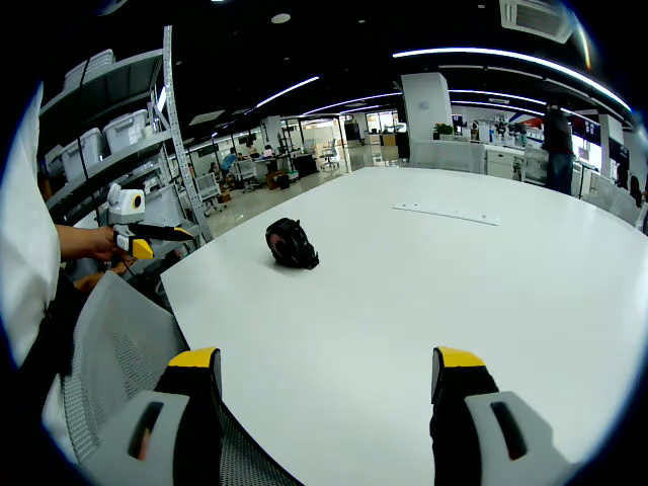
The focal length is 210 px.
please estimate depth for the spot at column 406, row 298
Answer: That's 11.1 in.
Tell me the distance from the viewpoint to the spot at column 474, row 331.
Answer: Somewhere near 8.0 in.
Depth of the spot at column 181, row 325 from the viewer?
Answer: 11.9 in from the camera.
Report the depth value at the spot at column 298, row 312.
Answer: 11.8 in.
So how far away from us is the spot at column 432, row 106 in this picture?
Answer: About 144.8 in.
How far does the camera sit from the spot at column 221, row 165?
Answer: About 189.6 in.
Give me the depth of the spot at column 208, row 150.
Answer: 188.0 in.
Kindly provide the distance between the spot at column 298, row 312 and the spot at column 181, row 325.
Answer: Around 8.8 in.
